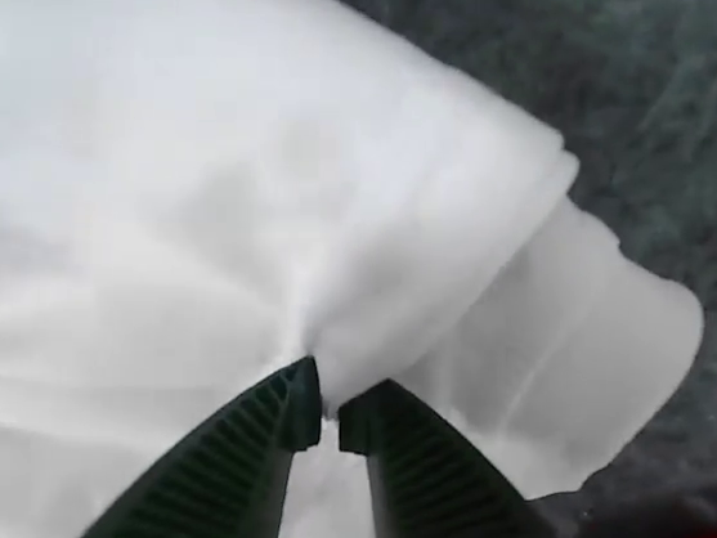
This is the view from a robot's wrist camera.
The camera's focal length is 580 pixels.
Question: Is point <639, 41> or point <449, 400> the nearer one?
Answer: point <639, 41>

Question: Which of point <204, 483> or point <299, 422> is the shorter distance from the camera?
Answer: point <204, 483>

Question: Checking: how far is point <639, 41> from point <299, 422>?
Answer: 9.3 cm

